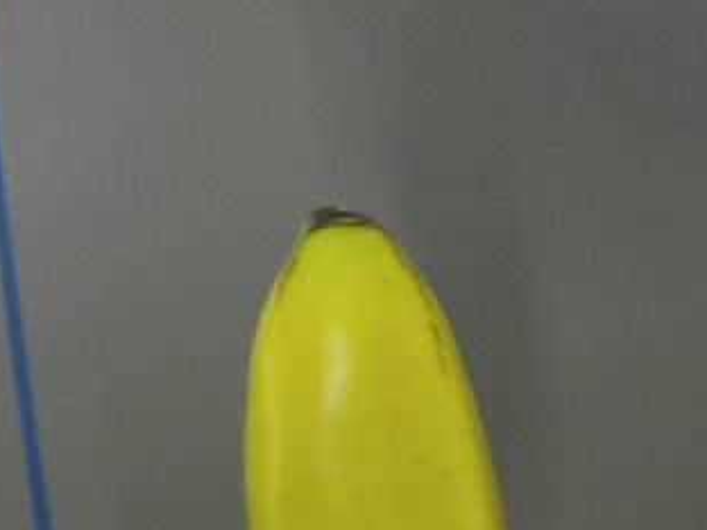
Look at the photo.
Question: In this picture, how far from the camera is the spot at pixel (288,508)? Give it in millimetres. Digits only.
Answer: 148

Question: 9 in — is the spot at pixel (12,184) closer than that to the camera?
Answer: nope

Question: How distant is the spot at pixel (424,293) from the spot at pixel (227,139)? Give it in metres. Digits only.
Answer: 0.279

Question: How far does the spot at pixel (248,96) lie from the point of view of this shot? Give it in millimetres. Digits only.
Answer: 426

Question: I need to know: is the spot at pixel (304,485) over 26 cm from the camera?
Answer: nope

